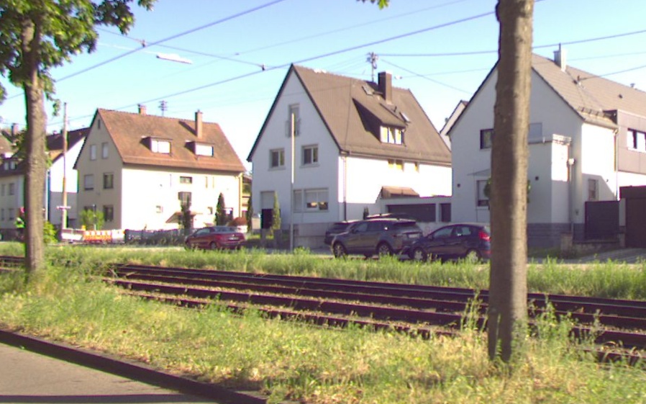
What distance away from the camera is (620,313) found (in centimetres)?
1258

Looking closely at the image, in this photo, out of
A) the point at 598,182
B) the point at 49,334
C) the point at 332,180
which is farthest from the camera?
the point at 332,180

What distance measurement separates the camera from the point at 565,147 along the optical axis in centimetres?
3277

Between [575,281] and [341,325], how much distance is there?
17.6ft

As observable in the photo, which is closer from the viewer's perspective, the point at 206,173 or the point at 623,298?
the point at 623,298

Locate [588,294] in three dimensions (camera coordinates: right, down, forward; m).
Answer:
(5.23, 1.78, 13.53)

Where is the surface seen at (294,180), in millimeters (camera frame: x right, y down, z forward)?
(-1709, -1375, 48080)

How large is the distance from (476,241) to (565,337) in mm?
15679

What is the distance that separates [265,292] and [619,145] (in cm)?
2296

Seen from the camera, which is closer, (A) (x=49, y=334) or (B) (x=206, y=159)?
(A) (x=49, y=334)

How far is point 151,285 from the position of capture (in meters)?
20.9

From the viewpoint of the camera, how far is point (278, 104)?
49645 mm

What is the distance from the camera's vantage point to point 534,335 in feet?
31.1

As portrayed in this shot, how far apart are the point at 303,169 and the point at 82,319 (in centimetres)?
3799

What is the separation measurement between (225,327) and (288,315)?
3.25 meters

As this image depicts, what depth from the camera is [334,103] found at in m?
48.6

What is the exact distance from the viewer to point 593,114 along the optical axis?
34253 mm

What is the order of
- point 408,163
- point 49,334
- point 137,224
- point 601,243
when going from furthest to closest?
point 137,224 > point 408,163 > point 601,243 > point 49,334

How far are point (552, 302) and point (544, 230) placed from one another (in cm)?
1868

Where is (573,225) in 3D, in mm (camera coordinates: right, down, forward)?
(11716, 1081, 32274)

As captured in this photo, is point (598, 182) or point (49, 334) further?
point (598, 182)

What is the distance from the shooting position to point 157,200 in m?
68.3

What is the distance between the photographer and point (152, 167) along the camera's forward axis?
222 feet
